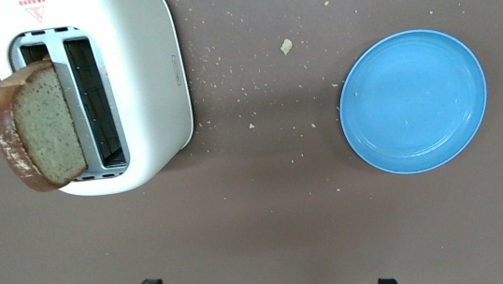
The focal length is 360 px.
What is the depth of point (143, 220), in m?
0.58
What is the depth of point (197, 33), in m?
0.48
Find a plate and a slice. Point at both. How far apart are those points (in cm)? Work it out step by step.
Plate: pixel (413, 103), depth ≈ 50.7 cm
Slice: pixel (33, 122), depth ≈ 30.3 cm
Difference in the image plane ≈ 39.0 cm
Depth difference = 50.7 − 30.3 = 20.4 cm
Straight-line distance = √(difference in the image plane² + depth difference²) = √(39.0² + 20.4²) = 44.0 cm
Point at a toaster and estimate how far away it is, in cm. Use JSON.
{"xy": [101, 23], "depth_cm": 32.5}
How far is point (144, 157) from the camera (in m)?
0.37
